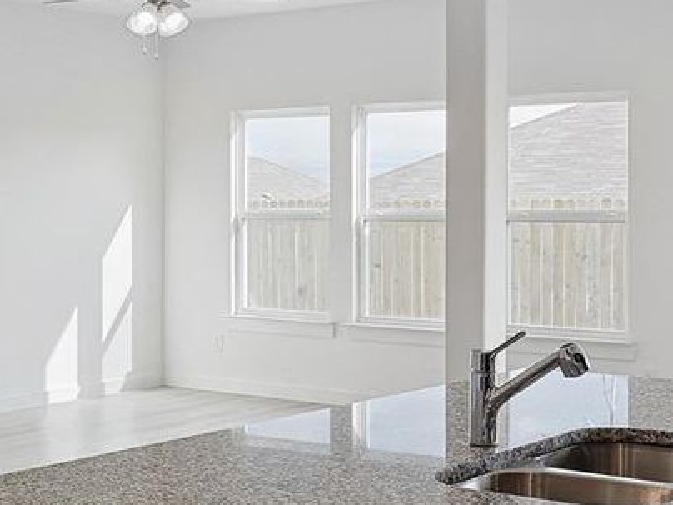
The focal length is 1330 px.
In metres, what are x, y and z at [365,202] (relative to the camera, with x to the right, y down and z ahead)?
(0.19, -0.33, 8.82)

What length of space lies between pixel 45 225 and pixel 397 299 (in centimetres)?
235

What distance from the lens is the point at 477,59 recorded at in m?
4.59

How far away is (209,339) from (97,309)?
0.86 meters

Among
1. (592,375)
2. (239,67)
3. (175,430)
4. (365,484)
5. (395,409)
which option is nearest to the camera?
(365,484)

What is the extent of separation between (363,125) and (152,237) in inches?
71.6

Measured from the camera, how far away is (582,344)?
25.8 ft

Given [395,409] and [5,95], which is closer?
[395,409]

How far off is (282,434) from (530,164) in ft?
18.6

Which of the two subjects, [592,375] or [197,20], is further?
[197,20]

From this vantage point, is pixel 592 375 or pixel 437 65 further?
pixel 437 65

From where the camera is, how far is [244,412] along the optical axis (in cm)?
838

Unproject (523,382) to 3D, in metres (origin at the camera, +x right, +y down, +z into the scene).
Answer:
(0.35, 0.24, 2.53)

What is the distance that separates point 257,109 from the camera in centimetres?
909

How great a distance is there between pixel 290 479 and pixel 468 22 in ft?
8.87

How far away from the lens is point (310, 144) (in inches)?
356

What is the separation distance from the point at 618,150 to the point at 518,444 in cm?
543

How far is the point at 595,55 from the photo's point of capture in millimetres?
7767

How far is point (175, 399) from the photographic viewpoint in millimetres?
8919

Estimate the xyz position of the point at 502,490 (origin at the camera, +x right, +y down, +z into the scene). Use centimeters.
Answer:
(31, 44, 251)

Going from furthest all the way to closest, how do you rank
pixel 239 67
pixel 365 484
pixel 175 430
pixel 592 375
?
pixel 239 67
pixel 175 430
pixel 592 375
pixel 365 484

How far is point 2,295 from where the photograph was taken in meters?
8.31

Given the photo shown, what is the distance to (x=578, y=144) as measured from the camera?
7.90 meters
